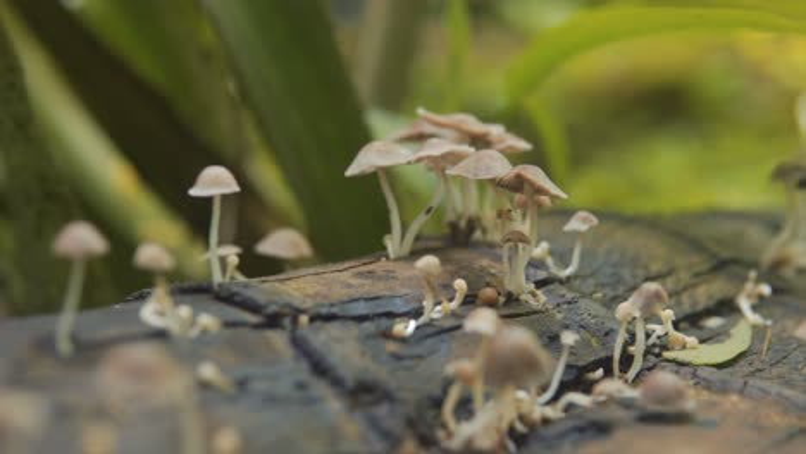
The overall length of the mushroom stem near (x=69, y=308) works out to 18 millimeters.
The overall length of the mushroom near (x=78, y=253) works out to 25 millimeters.
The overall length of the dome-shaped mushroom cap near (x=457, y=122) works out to 20 millimeters.
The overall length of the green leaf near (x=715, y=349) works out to 20 millimeters.
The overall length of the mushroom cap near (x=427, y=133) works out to 18 millimeters.
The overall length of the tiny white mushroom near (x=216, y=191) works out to 25 millimeters.
